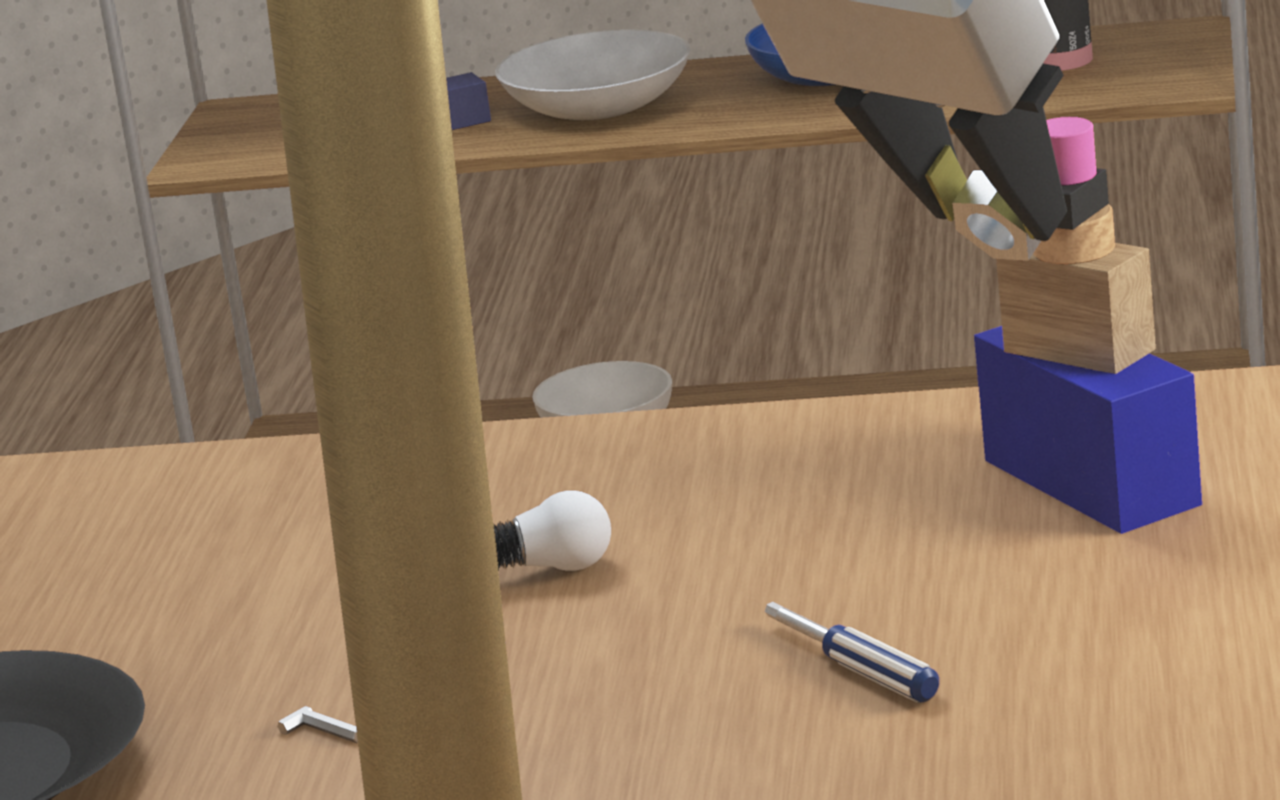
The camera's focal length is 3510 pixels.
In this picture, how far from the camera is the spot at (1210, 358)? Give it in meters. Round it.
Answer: 3.1 m
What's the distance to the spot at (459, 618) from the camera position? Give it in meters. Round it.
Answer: 1.1 m
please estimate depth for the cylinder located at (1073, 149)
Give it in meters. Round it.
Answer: 1.8 m
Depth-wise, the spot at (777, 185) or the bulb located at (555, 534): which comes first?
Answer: The bulb located at (555, 534)
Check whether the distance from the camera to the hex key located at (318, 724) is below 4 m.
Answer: Yes
